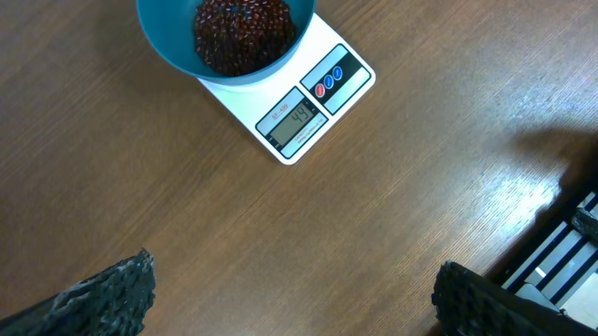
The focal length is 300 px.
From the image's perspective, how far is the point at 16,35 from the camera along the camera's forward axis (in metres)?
0.389

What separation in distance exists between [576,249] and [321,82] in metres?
0.341

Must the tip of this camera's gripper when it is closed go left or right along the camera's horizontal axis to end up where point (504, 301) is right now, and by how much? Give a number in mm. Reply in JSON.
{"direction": "right", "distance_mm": 48}

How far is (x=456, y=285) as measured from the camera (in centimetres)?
8.8

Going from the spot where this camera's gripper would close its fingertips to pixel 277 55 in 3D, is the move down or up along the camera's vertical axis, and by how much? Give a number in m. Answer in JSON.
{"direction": "up", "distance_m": 0.159}

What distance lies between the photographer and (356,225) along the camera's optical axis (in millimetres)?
358

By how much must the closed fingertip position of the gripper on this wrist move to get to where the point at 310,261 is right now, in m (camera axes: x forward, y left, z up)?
(0.260, -0.013, -0.075)

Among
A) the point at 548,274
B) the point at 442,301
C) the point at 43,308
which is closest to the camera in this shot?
the point at 43,308

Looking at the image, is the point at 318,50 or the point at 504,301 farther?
the point at 318,50

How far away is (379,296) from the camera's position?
351 mm

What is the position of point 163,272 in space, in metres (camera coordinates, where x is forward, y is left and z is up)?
(0.359, 0.162, -0.123)

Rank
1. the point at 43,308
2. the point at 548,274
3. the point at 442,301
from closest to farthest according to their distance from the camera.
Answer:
the point at 43,308 → the point at 442,301 → the point at 548,274

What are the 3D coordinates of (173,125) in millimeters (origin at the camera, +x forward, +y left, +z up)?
(373, 156, 53)

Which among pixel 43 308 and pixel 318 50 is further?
pixel 318 50

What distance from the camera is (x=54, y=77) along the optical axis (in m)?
0.383

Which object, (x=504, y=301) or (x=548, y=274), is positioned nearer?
(x=504, y=301)

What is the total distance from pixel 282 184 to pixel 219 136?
9.7 centimetres

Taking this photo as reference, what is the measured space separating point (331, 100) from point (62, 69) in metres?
0.345

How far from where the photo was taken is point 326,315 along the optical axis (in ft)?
1.149

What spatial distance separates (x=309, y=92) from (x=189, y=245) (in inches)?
9.06

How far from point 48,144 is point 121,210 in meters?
0.128

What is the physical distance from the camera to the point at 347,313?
35.0 centimetres

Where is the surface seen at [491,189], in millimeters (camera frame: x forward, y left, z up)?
(358, -228, -24)

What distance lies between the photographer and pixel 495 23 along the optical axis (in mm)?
375

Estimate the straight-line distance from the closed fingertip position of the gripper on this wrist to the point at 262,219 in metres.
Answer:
0.271

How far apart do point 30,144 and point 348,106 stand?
397mm

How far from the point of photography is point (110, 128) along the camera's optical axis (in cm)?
37.5
